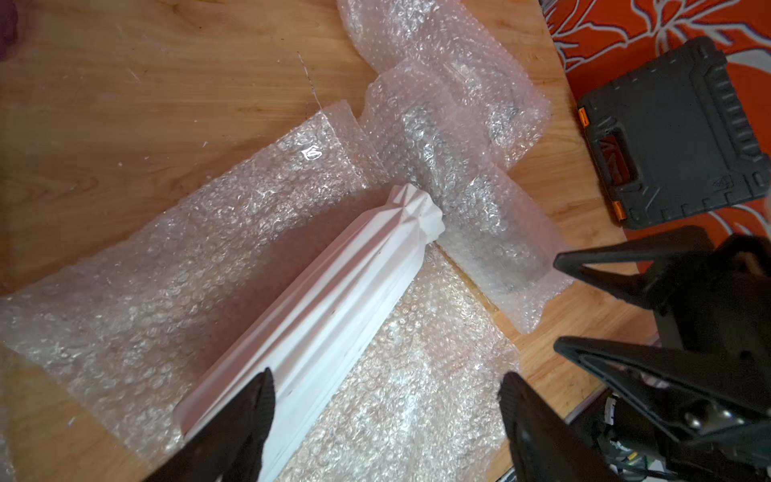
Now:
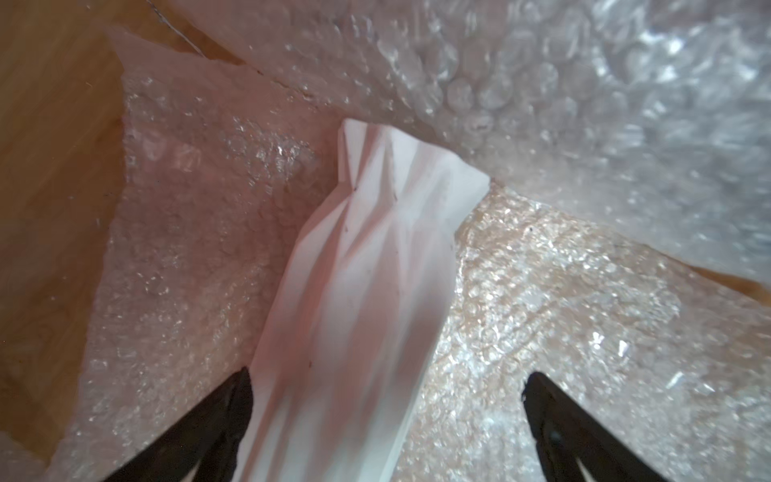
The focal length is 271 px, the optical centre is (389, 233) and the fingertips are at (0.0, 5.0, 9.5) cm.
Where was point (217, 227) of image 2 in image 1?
[301, 190]
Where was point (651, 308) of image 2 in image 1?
[475, 333]
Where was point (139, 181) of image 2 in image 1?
[280, 146]
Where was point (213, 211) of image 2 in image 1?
[306, 180]
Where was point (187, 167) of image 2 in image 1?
[307, 156]
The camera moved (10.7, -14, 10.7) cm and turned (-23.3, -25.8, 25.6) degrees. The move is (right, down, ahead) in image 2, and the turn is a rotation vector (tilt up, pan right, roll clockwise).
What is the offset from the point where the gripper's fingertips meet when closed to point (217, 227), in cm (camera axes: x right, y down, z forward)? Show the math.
Match in image 1: (301, 190)
Lens distortion: small
Without the rotation = (301, 190) rotated by (23.3, 25.8, -25.6) degrees = (384, 91)
Shift in x = 384 − 217 = 167 px
Pixels from centre = 384 − 389 = -5 px
Depth = (focal length × move right − pixels from centre × move ahead) ÷ shift = (271 × 10.7 − (-5) × 10.7) ÷ 167 = (2899.7 − (-53.5)) ÷ 167 = 2953.2 ÷ 167 = 17.7 cm
Right of the camera = (x − centre x) × depth ÷ focal length = (217 − 389) × 17.7 ÷ 271 = -11.2 cm
Down from the camera = (y − centre y) × depth ÷ focal length = (227 − 233) × 17.7 ÷ 271 = -0.4 cm
Offset = (right, down, depth) − fingertips = (-11.2, -0.4, 17.7) − (0.0, 5.0, 9.5) = (-11.2, -5.4, 8.2) cm
Would the fingertips close on that exact spot? no
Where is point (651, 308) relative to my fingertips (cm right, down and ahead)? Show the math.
Match in image 1: (475, 333)
Lens distortion: small
Without the rotation = (475, 333) rotated by (23.3, 25.8, -25.6) degrees = (657, 141)
Shift in y = 141 − 308 = -167 px
Pixels from centre = 141 − 233 = -92 px
Depth = (focal length × move down − pixels from centre × move ahead) ÷ shift = (271 × (-14) − (-92) × 10.7) ÷ (-167) = (-3794 − (-984.4)) ÷ (-167) = -2809.6 ÷ (-167) = 16.8 cm
Right of the camera ≈ 16.3 cm
Down from the camera ≈ 4.4 cm
Offset = (right, down, depth) − fingertips = (16.3, 4.4, 16.8) − (0.0, 5.0, 9.5) = (16.3, -0.6, 7.3) cm
Would the fingertips close on that exact spot? no
